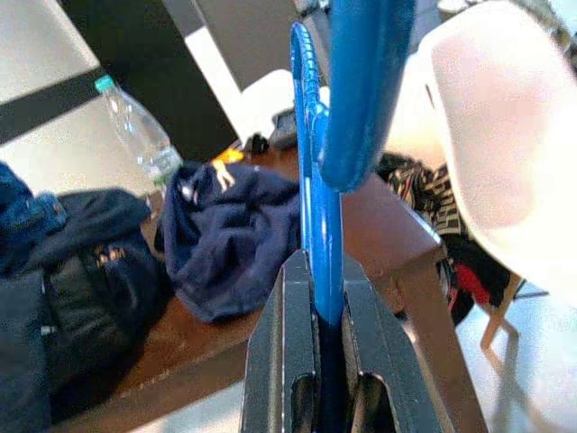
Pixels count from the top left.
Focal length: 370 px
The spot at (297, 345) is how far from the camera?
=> Around 6.9 cm.
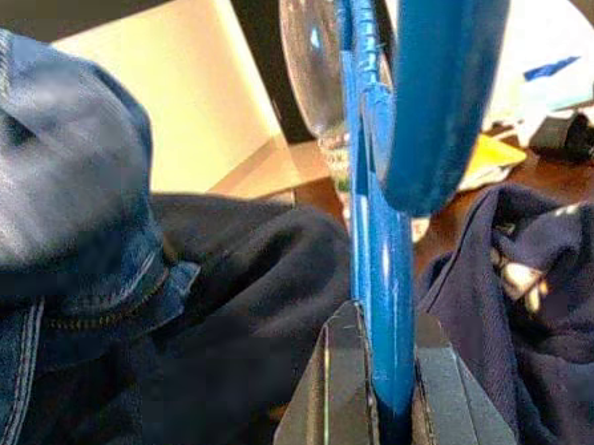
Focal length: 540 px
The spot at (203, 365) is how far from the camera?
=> Around 19.4 cm.
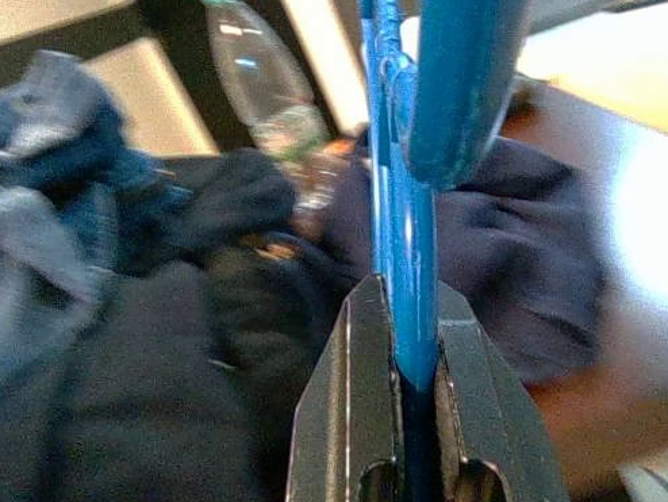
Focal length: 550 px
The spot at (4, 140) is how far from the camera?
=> Around 29.6 cm.
